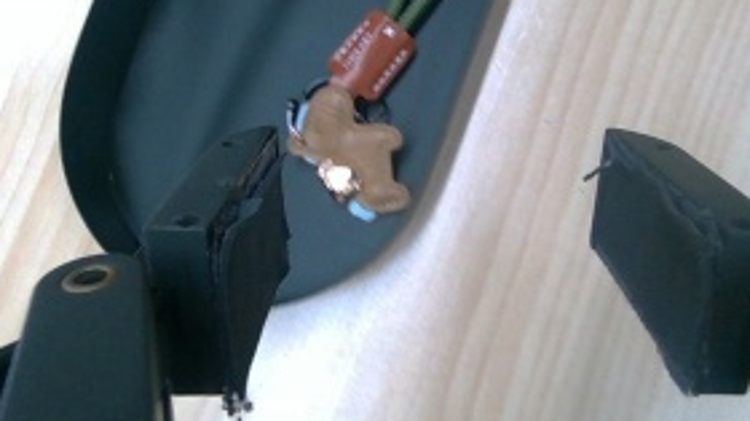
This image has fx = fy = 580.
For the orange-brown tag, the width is three centimetres.
